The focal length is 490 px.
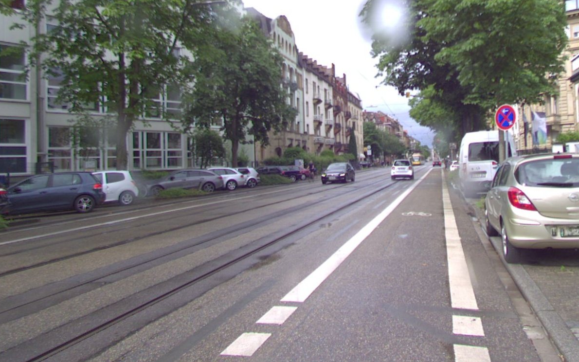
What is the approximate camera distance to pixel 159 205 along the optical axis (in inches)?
817

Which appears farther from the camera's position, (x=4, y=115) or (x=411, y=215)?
(x=4, y=115)

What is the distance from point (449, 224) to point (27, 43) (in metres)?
25.0

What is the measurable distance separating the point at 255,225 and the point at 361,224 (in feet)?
8.40

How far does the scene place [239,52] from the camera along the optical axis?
36112 millimetres

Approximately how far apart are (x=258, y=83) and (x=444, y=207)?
1030 inches

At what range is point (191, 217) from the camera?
47.0 ft

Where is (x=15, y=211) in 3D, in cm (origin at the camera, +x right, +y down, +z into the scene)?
(-883, 91, 1708)

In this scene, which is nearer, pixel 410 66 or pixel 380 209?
pixel 380 209

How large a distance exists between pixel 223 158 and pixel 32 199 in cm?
2664

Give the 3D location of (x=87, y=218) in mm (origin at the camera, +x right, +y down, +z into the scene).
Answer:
(-6589, 1145, 17031)

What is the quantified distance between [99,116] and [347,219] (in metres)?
26.3

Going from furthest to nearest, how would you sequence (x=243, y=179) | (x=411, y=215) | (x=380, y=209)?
(x=243, y=179), (x=380, y=209), (x=411, y=215)

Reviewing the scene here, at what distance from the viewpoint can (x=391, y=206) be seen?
1489 cm

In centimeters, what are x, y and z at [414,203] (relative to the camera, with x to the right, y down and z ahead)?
(420, 73, 1597)

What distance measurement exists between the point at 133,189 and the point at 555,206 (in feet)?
59.4

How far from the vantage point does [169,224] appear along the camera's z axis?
1282 centimetres

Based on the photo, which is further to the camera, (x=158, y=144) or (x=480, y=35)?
(x=158, y=144)

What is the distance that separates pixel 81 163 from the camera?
109 feet

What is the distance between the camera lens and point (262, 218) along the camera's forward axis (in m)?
13.2

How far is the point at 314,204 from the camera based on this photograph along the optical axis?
56.0 ft

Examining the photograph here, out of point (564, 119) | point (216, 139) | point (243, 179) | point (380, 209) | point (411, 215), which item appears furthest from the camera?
point (564, 119)

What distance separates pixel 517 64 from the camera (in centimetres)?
1449
